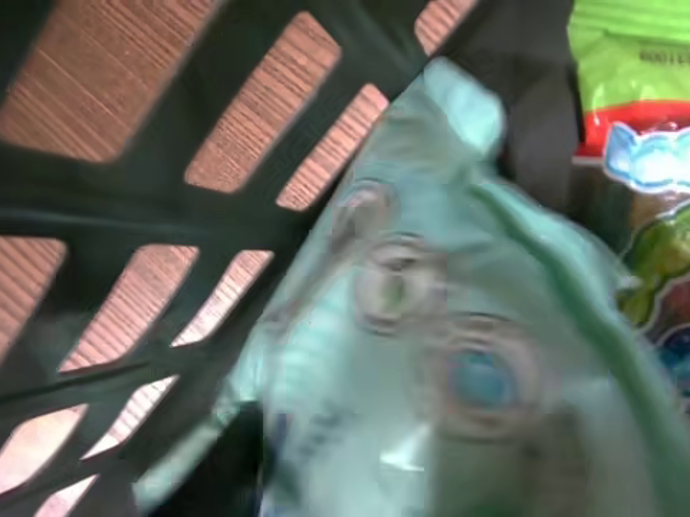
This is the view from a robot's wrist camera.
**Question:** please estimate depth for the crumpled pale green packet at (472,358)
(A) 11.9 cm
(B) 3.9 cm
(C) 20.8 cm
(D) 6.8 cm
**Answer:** D

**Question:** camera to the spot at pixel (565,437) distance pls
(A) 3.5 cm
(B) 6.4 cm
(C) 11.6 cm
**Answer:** B

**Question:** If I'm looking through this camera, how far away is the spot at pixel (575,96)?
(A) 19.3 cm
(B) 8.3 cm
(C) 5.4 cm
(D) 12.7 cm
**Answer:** B

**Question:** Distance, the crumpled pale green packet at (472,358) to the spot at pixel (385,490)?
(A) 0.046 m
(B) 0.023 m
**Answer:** B

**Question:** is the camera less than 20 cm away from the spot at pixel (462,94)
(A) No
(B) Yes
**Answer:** B

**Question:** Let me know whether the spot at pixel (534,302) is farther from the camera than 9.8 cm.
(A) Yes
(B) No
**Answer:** B

